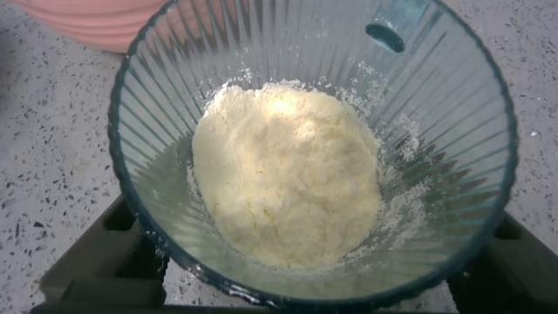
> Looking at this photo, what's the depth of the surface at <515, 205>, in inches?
6.4 in
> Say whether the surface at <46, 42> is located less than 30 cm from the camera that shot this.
Yes
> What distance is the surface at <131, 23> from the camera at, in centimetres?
13.6 cm
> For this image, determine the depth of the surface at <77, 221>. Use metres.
0.154 m
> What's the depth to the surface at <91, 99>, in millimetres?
182 mm
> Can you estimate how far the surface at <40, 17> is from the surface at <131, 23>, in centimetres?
4.6 cm
